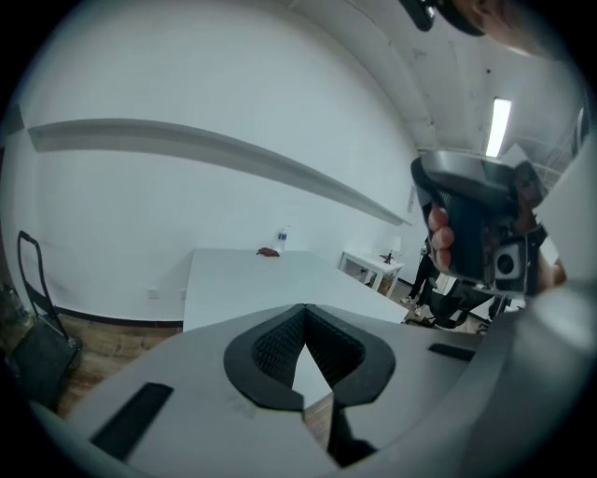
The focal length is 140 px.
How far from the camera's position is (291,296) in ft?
1.811

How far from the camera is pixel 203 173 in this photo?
0.643 meters

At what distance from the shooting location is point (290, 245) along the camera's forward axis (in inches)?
44.08

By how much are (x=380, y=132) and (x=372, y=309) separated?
5.504ft

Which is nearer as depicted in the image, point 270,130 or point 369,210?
point 270,130

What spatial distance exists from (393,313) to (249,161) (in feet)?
3.647

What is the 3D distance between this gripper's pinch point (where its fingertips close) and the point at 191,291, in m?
0.509

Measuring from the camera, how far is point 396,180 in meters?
1.645

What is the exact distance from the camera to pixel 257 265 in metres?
0.751

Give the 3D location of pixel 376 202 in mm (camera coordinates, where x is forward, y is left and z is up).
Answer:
(1441, -867, 405)

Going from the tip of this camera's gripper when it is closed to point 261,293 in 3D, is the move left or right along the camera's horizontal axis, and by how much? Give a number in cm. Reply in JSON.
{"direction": "left", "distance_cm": 15.5}

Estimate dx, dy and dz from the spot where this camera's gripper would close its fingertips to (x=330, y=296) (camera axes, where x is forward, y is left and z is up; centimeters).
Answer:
(50.0, -13.7, -21.4)

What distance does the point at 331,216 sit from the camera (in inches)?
50.37

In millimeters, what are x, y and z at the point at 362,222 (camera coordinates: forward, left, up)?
(1612, -765, 187)

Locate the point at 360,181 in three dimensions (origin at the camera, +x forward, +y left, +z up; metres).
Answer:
(1.185, -0.565, 0.521)

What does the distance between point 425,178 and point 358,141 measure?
1.325 meters

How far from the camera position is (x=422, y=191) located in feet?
0.280

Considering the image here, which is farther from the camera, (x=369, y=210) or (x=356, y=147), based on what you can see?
(x=369, y=210)

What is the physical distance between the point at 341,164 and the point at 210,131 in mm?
905

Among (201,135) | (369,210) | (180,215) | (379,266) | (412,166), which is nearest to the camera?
(412,166)

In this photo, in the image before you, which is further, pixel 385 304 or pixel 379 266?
pixel 379 266

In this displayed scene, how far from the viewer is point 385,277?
1.526 m

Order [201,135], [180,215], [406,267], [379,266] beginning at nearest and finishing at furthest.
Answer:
[201,135] → [180,215] → [379,266] → [406,267]

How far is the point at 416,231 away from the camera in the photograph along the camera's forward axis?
2.681 m

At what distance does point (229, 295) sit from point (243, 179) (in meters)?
0.651

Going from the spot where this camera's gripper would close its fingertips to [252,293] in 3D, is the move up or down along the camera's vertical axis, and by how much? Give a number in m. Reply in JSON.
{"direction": "down", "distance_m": 0.160}

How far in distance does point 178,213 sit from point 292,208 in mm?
733
